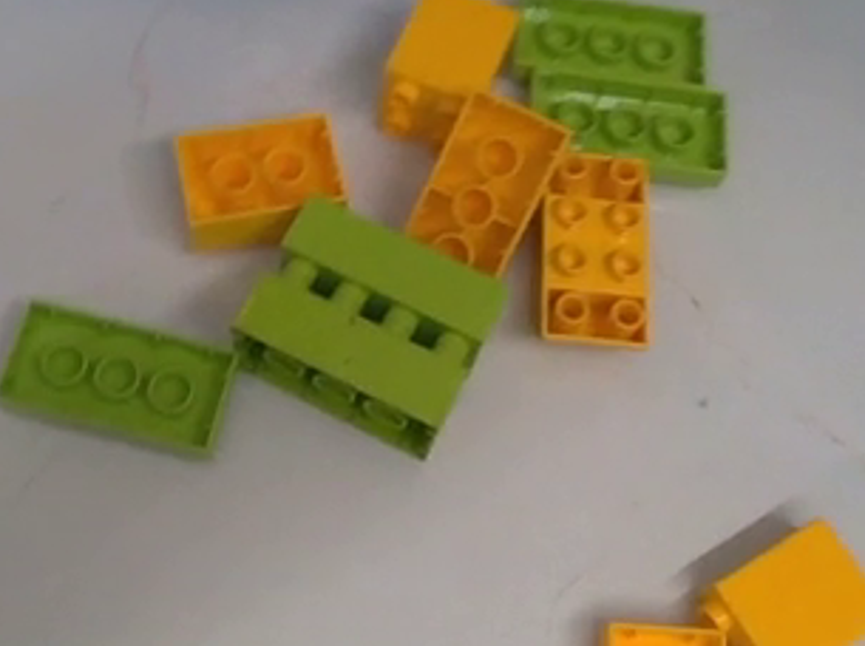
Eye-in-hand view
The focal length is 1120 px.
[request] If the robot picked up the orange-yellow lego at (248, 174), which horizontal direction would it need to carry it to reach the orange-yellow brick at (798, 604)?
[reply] right
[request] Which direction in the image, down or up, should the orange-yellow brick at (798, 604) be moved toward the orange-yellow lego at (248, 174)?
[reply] up
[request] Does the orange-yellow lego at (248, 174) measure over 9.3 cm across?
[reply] No
